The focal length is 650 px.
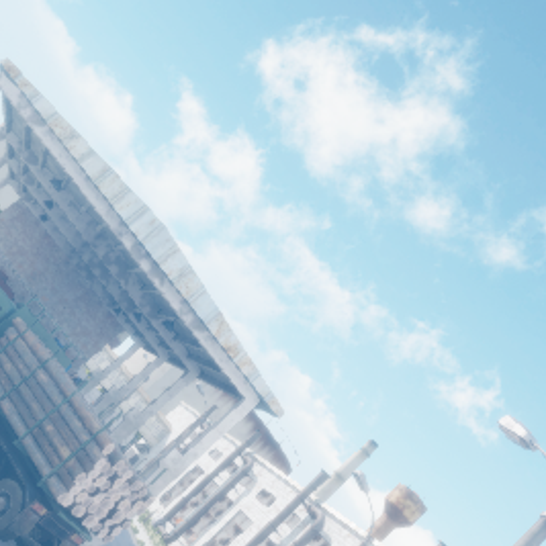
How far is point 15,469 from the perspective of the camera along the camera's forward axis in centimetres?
1557

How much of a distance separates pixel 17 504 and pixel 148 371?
60.9 feet

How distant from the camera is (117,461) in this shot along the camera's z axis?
1560 centimetres

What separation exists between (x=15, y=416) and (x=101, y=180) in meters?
7.58

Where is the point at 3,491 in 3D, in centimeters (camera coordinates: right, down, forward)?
(-664, 534, 1534)

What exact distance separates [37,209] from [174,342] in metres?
15.8

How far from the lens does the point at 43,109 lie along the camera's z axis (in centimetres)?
1908

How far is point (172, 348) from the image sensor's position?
2806cm

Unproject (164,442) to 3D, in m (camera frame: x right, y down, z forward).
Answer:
(-13.54, 20.07, 78.47)

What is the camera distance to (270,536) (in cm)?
4983

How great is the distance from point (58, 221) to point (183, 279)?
14080mm

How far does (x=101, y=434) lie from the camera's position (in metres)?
15.5

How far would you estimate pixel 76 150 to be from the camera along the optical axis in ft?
63.8

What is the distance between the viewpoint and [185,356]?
28271 mm

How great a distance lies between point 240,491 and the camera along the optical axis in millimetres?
57973

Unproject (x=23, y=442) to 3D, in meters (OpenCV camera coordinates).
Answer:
(-6.32, 4.26, 15.81)
